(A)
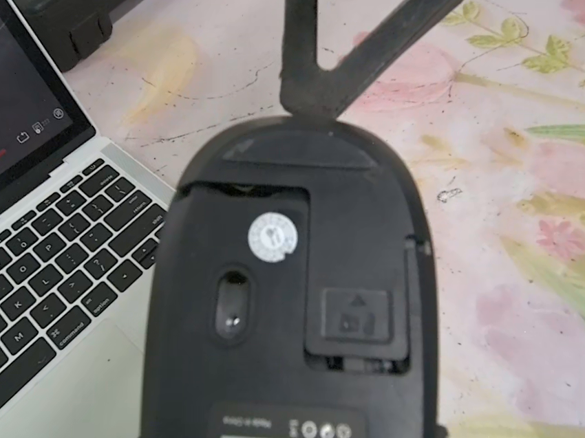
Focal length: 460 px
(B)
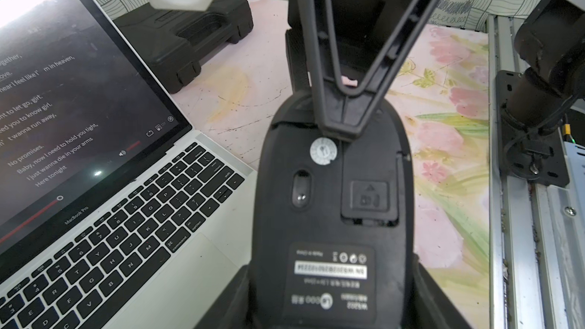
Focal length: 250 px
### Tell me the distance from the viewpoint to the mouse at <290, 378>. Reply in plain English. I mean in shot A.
The photo places the mouse at <290, 378> at a depth of 8.4 cm.

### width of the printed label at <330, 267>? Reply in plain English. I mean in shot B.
The estimated width of the printed label at <330, 267> is 2.7 cm.

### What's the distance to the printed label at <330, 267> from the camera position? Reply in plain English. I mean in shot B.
The printed label at <330, 267> sits 7.9 cm from the camera.

